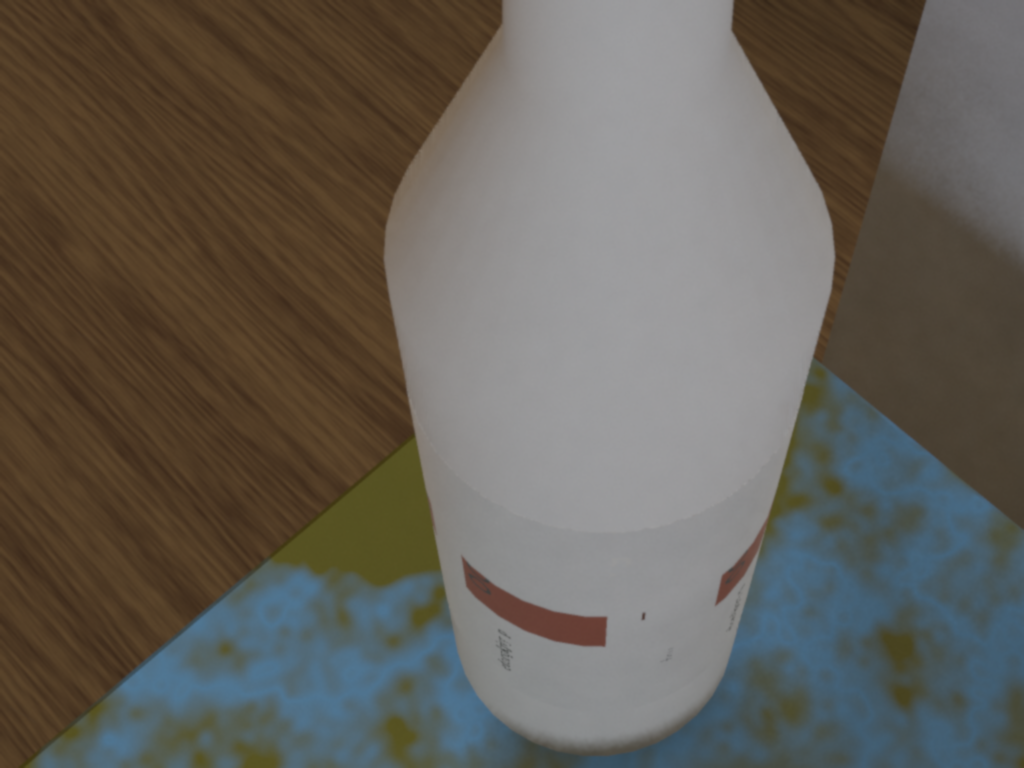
depth to the point at <742, 308>: 24.3cm
camera depth of the point at <458, 553>: 33.1cm
deeper of the point at <117, 298> and the point at <879, 237>: the point at <117, 298>
lens-to-point at <917, 106> distance: 60.7cm
depth at the point at <758, 590>: 43.6cm
camera depth of the point at <143, 131>: 152.0cm
